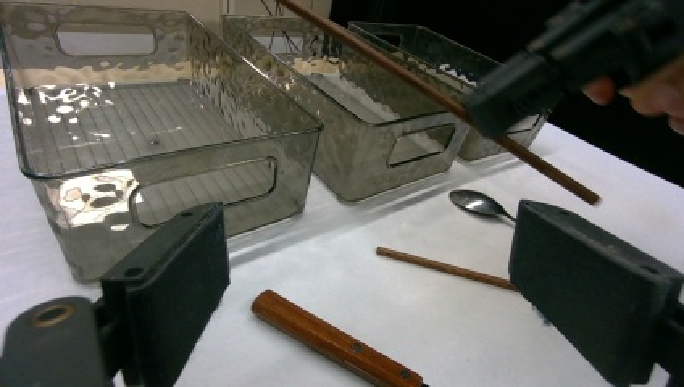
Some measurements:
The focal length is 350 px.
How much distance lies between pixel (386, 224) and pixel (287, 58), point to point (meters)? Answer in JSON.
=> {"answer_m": 0.311}
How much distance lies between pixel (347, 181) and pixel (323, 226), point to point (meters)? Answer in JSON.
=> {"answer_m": 0.041}
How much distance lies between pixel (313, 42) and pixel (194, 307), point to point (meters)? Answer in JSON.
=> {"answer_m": 0.485}
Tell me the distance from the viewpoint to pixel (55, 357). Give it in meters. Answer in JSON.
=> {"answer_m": 0.044}
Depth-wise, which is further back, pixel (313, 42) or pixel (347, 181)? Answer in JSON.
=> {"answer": "pixel (313, 42)"}
